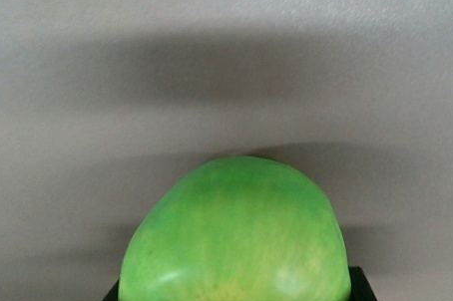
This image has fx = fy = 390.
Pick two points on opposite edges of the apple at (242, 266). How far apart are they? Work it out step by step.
Actual span ≈ 7.2 cm
Endpoints: (122, 266), (347, 266)
Apparent span = 347 - 122 = 225 px
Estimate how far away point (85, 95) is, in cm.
16.6
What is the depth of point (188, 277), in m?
0.11
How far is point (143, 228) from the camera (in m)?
0.12
